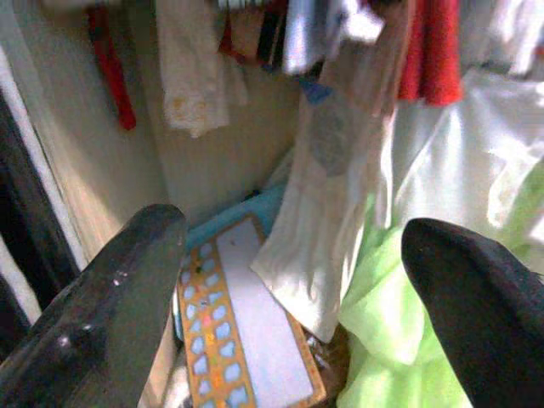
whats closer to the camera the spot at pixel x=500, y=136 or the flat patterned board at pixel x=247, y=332 the spot at pixel x=500, y=136
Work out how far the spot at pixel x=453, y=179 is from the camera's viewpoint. ~17.2 inches
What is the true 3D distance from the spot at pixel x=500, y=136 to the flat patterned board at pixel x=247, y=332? ~19.0 inches
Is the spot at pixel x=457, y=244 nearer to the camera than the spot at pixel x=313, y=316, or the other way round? the spot at pixel x=457, y=244
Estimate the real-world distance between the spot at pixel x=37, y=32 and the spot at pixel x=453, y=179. ~18.8 inches
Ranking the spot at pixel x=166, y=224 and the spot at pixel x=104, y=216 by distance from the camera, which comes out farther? the spot at pixel x=104, y=216
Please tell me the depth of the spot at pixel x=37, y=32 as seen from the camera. ~12.4 inches
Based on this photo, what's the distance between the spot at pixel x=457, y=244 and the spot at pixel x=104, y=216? ~17.2 inches
